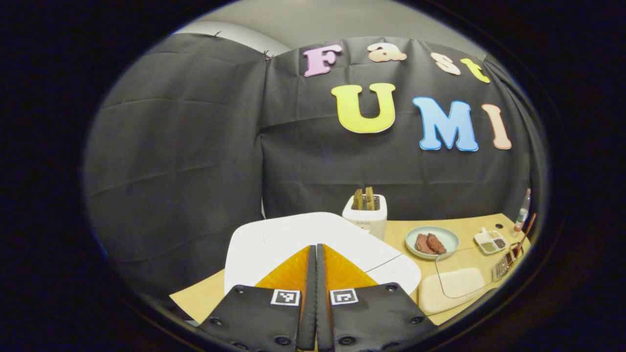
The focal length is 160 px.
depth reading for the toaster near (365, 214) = 41.5 cm
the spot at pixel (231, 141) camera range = 79.5 cm
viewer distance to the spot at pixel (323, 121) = 77.4 cm
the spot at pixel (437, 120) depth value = 50.5 cm
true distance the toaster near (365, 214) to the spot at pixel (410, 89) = 70.5 cm
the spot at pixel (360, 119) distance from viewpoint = 67.7 cm
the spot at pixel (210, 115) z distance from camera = 64.1 cm
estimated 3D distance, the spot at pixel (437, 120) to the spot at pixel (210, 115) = 113.7 cm
